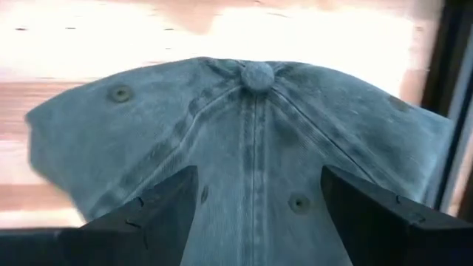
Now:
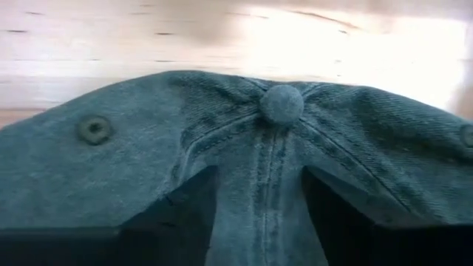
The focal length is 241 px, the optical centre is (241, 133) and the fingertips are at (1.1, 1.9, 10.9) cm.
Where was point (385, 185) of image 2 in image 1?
[340, 148]
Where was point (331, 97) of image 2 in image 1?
[295, 71]
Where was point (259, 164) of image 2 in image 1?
[245, 129]
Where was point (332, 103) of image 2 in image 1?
[296, 75]
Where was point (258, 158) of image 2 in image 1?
[244, 123]
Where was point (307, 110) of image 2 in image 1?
[278, 82]
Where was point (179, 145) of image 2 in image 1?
[186, 110]
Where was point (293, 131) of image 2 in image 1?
[269, 99]
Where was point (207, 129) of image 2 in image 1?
[207, 100]
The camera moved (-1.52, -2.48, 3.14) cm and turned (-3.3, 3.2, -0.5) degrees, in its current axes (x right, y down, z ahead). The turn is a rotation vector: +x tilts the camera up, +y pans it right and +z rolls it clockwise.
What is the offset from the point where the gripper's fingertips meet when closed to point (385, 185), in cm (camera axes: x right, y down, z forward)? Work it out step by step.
Match in image 1: (340, 148)
Lens distortion: small
Without the rotation = (340, 148) rotated by (3.3, -3.2, 0.5) degrees = (324, 135)
Disparity in x = 324 − 385 = -61 px
Pixels from centre = 324 − 241 = 83 px
Depth = (focal length × move right − pixels from centre × move ahead) ÷ disparity = (241 × (-1.52) − 83 × 3.14) ÷ (-61) = (-366.32 − 260.62) ÷ (-61) = -626.94 ÷ (-61) = 10.3 cm
Right of the camera = (x − centre x) × depth ÷ focal length = (385 − 241) × 10.3 ÷ 241 = 6.2 cm
Down from the camera = (y − centre y) × depth ÷ focal length = (185 − 133) × 10.3 ÷ 241 = 2.2 cm
From the fingertips = (right, down, depth) − fingertips = (6.2, 2.2, 10.3) − (1.1, 1.9, 10.9) = (5.1, 0.3, -0.6) cm
Between the fingers? no
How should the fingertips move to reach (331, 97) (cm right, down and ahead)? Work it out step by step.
Match in image 1: (295, 71)
Lens distortion: small
Without the rotation = (295, 71) rotated by (3.3, -3.2, 0.5) degrees = (282, 57)
Disparity in x = 282 − 331 = -49 px
Pixels from centre = 282 − 241 = 41 px
Depth = (focal length × move right − pixels from centre × move ahead) ÷ disparity = (241 × (-1.52) − 41 × 3.14) ÷ (-49) = (-366.32 − 128.74) ÷ (-49) = -495.06 ÷ (-49) = 10.1 cm
Right of the camera = (x − centre x) × depth ÷ focal length = (331 − 241) × 10.1 ÷ 241 = 3.8 cm
Down from the camera = (y − centre y) × depth ÷ focal length = (97 − 133) × 10.1 ÷ 241 = -1.5 cm
From the fingertips = (right, down, depth) − fingertips = (3.8, -1.5, 10.1) − (1.1, 1.9, 10.9) = (2.7, -3.4, -0.8) cm
Between the fingers? no
